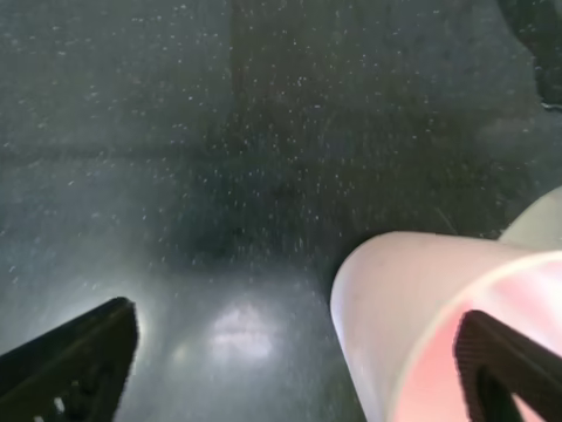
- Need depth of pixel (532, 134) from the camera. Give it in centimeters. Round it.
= 17
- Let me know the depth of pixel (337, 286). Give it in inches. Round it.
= 6
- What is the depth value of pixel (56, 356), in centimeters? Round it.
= 7
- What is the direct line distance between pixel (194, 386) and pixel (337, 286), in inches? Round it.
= 3
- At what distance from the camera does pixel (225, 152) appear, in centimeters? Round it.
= 15
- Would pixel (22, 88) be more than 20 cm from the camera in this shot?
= No
